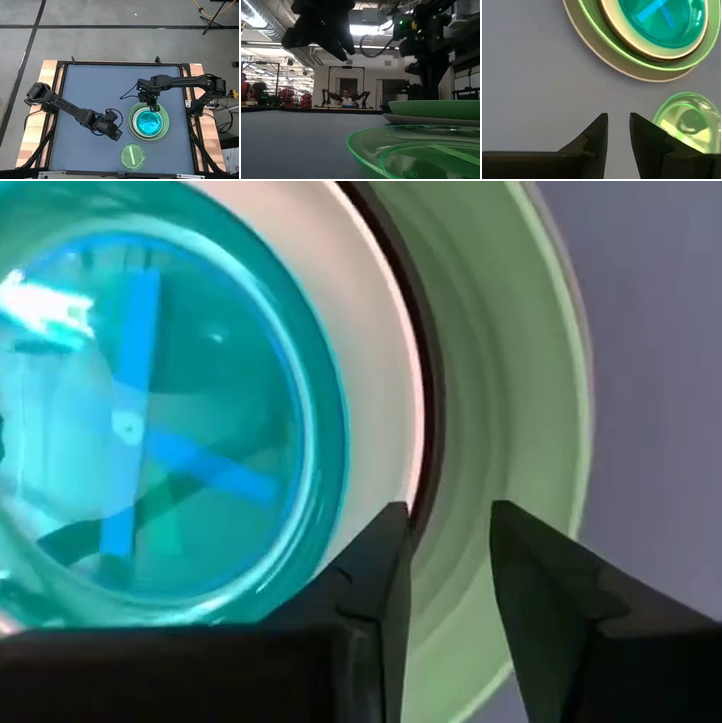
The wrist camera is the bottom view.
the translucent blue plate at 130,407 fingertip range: 129 mm.
